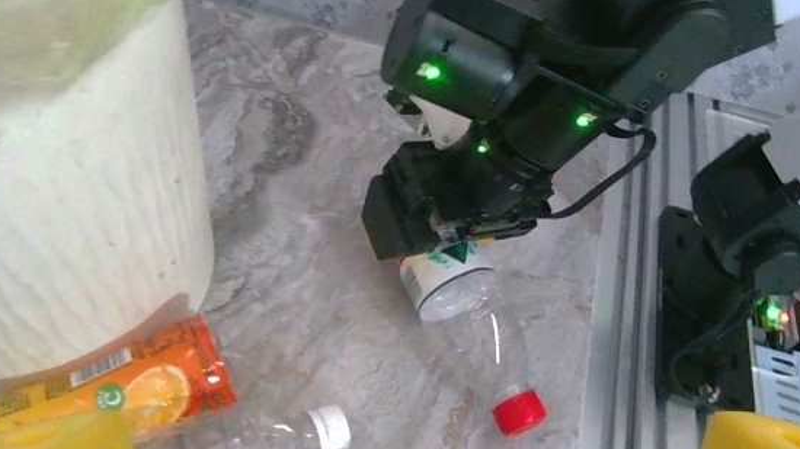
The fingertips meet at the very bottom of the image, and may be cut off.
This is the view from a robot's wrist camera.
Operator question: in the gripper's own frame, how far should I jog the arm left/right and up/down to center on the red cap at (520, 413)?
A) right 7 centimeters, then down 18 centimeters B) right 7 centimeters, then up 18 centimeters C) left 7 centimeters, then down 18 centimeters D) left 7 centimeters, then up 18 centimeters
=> A)
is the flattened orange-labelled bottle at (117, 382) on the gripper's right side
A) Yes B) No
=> B)
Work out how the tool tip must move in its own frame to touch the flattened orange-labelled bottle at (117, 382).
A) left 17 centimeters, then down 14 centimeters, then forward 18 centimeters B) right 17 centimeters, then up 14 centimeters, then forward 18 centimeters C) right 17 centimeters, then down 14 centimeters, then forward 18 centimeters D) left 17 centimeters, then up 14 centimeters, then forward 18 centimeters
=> A)
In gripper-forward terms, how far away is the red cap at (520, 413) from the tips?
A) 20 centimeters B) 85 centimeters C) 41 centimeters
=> A)
